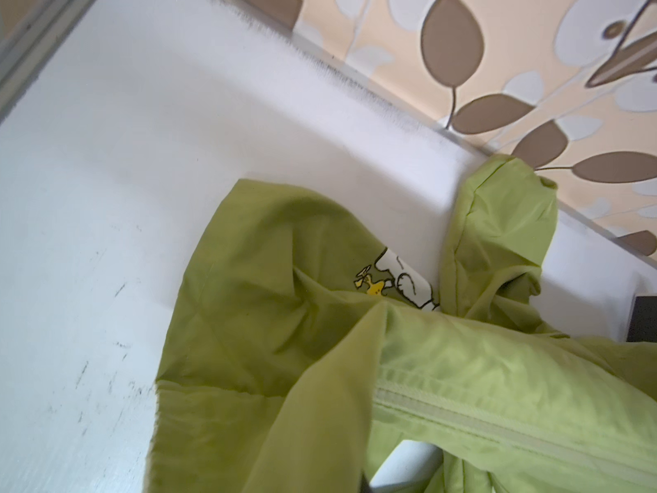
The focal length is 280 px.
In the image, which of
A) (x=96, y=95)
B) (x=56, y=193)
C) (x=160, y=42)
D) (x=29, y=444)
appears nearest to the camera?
(x=29, y=444)

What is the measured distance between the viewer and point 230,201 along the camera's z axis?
0.285m

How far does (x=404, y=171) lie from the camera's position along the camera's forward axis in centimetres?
39.7

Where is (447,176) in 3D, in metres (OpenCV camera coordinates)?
(0.181, -0.100, 0.428)

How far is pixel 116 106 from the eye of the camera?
0.900ft

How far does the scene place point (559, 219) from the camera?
50.6 cm

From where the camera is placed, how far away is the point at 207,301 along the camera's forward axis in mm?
253

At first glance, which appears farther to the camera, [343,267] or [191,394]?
[343,267]

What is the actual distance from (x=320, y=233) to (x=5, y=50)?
34.4 cm

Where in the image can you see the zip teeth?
(475, 418)

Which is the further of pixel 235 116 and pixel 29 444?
pixel 235 116

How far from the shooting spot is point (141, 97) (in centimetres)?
28.5

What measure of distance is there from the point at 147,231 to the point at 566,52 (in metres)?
0.503

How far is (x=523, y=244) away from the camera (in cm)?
42.5

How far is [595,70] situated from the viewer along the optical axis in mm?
342

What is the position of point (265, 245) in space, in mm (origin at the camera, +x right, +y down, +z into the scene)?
(-65, 0, 283)

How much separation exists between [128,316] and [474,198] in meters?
0.451

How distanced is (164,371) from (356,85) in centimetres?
40.2
